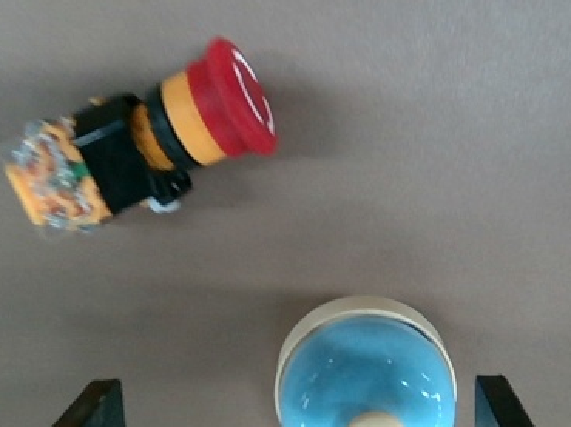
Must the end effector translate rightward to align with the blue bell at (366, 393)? yes
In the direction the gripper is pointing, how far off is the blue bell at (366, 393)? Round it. 2 cm from the fingertips.
